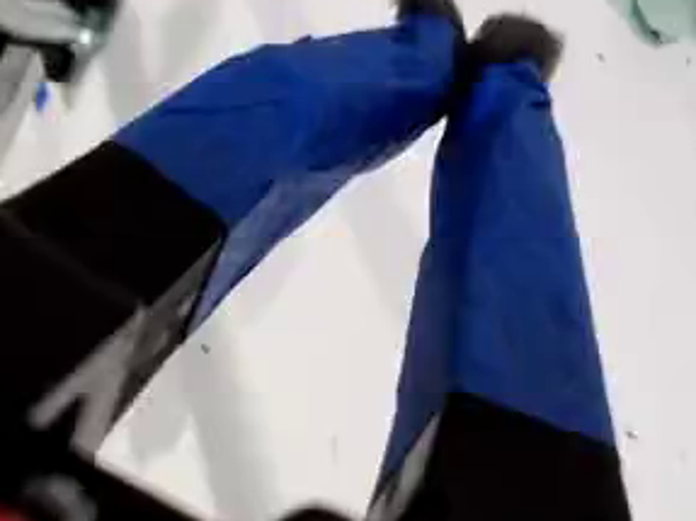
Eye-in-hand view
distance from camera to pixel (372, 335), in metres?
Estimated at 0.478 metres.
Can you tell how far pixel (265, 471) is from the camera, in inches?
Around 21.2 inches.
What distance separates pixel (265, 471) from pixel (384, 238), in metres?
My estimate is 0.129 metres.
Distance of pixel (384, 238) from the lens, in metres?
It's about 0.474 metres away.
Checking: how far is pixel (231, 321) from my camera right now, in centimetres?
About 57.4 centimetres from the camera.
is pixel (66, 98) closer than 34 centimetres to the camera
No.
